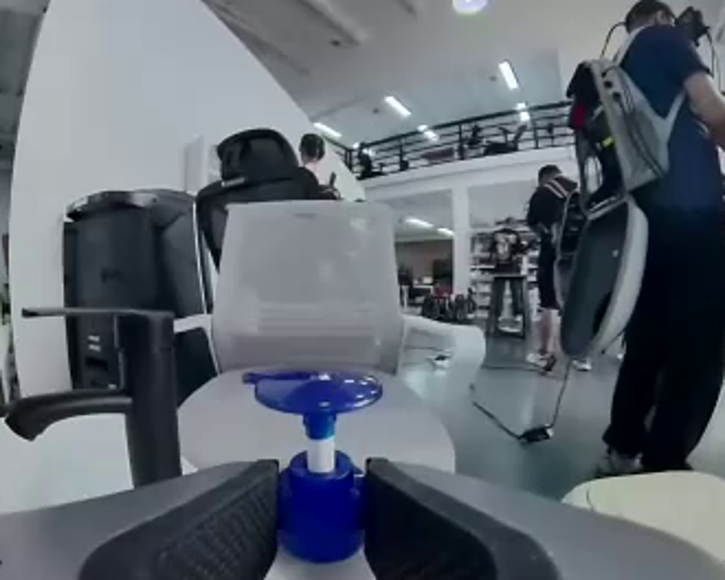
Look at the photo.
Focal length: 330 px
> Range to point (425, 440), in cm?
48.8 cm.
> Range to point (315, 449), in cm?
10.0 cm.
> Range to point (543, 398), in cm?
174.9 cm.
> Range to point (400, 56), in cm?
560.0 cm.
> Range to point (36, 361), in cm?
102.0 cm.
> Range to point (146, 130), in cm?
209.0 cm.
